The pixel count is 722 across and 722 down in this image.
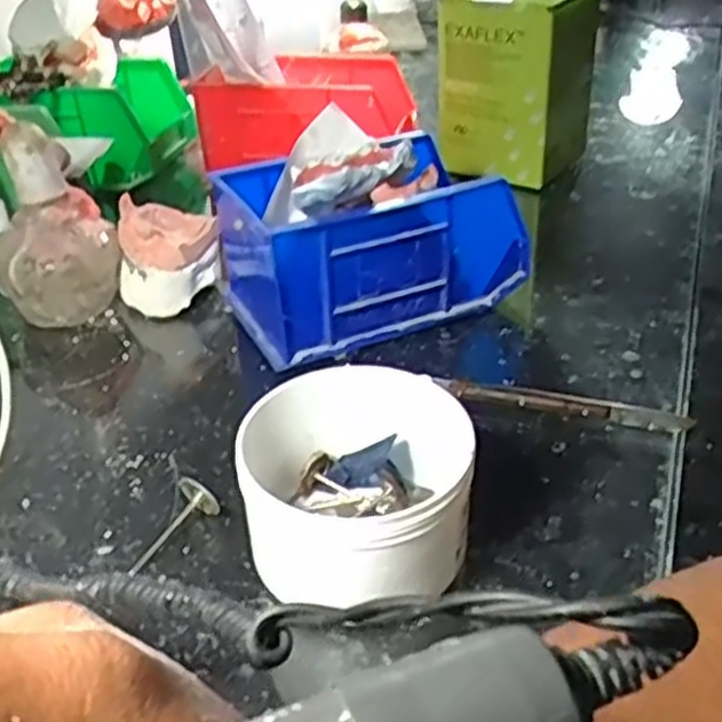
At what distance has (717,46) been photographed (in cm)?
113.0

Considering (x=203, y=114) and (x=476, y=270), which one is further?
(x=203, y=114)

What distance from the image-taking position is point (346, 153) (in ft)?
1.755

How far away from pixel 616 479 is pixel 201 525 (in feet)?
0.637

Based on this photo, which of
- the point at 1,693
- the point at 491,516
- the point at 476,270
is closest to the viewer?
the point at 1,693

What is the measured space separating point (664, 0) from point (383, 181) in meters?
1.829

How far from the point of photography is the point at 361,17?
99.8cm

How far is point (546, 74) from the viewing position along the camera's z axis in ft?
2.203

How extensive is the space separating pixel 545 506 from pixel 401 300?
6.76 inches

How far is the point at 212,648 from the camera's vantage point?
33.7cm

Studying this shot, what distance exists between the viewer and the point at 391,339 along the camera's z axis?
0.515m

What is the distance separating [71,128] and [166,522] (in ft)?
1.391

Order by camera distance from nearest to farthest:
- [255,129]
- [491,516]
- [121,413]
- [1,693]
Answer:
[1,693] < [491,516] < [121,413] < [255,129]

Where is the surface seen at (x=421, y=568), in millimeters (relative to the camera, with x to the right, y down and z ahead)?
(23, 77, 321)

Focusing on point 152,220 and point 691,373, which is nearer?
point 691,373

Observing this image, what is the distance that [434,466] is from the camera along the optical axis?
0.390m

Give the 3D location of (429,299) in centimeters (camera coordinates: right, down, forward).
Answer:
(4.2, -3.8, 52.0)

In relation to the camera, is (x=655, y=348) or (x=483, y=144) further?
(x=483, y=144)

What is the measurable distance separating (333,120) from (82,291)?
189 millimetres

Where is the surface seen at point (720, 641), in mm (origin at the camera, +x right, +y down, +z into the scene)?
(100, 78, 238)

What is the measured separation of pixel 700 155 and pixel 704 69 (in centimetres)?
36.3

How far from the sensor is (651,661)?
5.63 inches

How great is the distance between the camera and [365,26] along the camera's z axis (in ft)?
3.228
